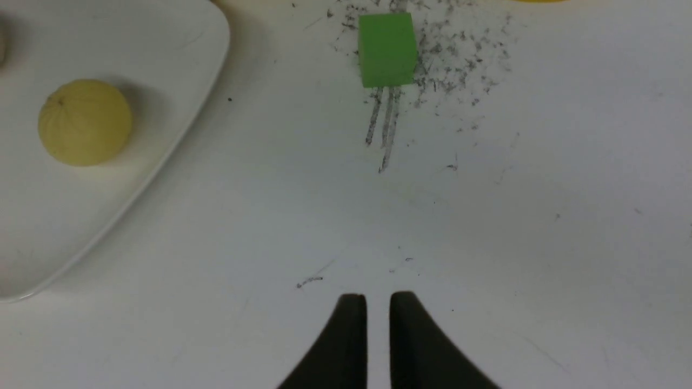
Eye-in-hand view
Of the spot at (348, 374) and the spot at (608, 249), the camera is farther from the spot at (608, 249).
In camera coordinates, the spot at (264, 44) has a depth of 14 inches.
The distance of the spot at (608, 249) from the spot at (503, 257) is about 3 inches.
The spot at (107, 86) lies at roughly 12 inches from the camera.
